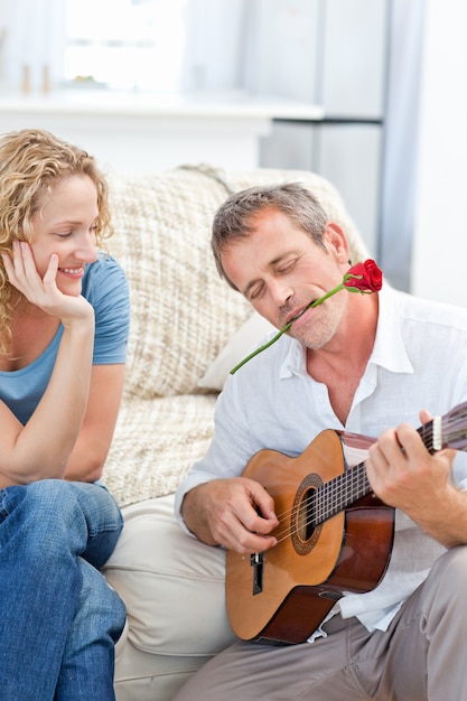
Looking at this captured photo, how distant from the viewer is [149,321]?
4255mm

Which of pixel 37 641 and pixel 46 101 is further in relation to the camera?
pixel 46 101

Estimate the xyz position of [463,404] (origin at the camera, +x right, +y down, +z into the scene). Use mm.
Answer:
(272, 64, 2061)

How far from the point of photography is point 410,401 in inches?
108

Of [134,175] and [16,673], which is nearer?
[16,673]

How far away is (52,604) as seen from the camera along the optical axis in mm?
2579

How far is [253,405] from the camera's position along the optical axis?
302 centimetres

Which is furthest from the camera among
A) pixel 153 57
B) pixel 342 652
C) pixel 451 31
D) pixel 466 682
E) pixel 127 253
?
pixel 153 57

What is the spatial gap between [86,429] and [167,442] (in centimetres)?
69

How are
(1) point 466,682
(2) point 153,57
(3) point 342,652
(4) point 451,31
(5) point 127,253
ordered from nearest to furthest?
1. (1) point 466,682
2. (3) point 342,652
3. (5) point 127,253
4. (4) point 451,31
5. (2) point 153,57

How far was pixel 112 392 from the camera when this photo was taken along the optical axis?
10.4 ft

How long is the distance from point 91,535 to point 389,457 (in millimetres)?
832

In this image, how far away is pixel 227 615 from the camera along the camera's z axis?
302cm

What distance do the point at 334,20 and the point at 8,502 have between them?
6.08 m

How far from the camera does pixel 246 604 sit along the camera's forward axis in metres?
2.92

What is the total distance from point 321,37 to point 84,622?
636 cm

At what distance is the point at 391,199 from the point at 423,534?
646cm

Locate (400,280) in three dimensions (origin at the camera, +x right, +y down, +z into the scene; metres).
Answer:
(0.87, -0.36, 9.04)

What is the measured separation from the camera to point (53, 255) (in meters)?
2.88

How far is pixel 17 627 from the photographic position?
8.31 feet

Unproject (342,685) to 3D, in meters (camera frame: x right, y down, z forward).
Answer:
(0.17, 0.54, 2.79)

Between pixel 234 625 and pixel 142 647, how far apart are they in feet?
0.57
